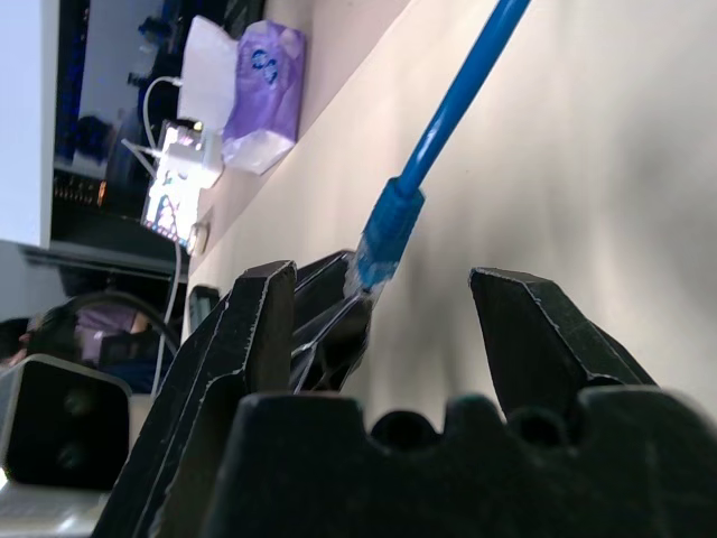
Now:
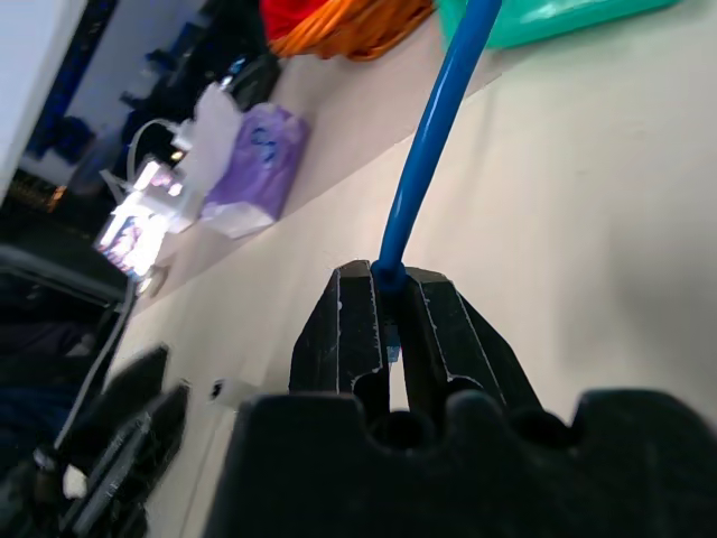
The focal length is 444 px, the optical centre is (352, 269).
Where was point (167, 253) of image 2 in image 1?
[205, 209]
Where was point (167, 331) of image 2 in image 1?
[221, 280]
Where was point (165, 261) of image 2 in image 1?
[205, 217]
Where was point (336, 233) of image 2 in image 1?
[354, 132]
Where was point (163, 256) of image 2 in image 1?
[202, 212]
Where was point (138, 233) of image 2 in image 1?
[177, 201]
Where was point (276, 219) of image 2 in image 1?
[295, 140]
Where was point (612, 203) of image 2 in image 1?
out of view
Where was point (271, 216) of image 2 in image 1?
[290, 138]
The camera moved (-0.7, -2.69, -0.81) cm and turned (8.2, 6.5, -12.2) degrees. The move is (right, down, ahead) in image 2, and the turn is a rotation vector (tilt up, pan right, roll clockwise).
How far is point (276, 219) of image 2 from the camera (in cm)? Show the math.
Match in image 1: (295, 140)
Lens distortion: small
Corrected for the turn = (295, 140) rotated by (-8.2, -6.5, 12.2) degrees = (268, 190)
Shift in y = 190 − 219 = -29 px
Pixels from centre = 190 − 269 = -79 px
Depth = (focal length × move down − pixels from centre × move ahead) / shift = (444 × (-2.69) − (-79) × (-0.81)) / (-29) = (-1194.36 − 63.99) / (-29) = -1258.35 / (-29) = 43.4 cm
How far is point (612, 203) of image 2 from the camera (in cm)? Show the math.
Match in image 1: out of view, so can't triangulate
Depth ≈ 17.4 cm
